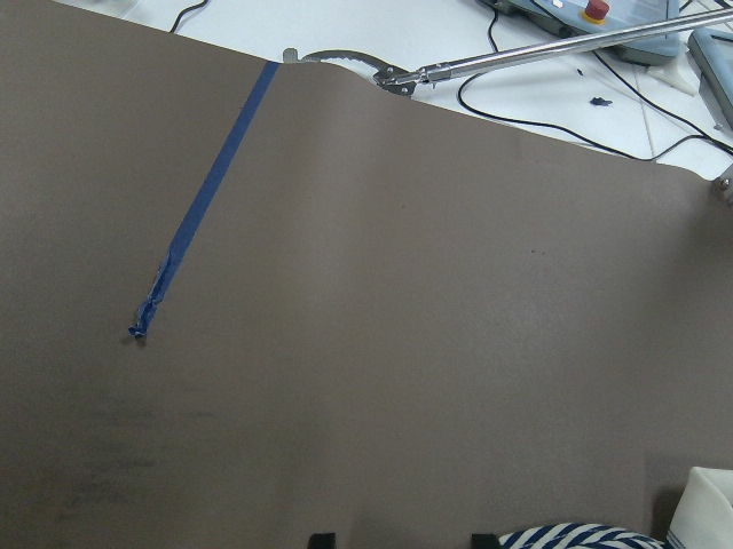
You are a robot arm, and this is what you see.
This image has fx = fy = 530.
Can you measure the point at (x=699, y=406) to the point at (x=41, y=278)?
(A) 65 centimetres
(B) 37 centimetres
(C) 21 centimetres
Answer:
B
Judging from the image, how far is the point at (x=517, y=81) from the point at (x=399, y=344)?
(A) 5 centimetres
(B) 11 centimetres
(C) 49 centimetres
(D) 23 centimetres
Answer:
C
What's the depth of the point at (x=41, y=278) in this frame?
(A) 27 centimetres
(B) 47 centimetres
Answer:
A
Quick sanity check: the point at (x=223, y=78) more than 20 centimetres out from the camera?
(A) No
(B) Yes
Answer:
B
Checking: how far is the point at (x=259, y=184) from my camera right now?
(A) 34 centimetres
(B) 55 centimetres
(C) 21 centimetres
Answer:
A
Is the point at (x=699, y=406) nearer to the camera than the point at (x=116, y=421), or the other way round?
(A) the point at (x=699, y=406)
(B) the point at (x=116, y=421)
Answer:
B
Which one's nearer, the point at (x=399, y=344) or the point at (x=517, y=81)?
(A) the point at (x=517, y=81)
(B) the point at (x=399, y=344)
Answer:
B
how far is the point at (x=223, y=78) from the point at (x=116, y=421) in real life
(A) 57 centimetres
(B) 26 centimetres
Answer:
B
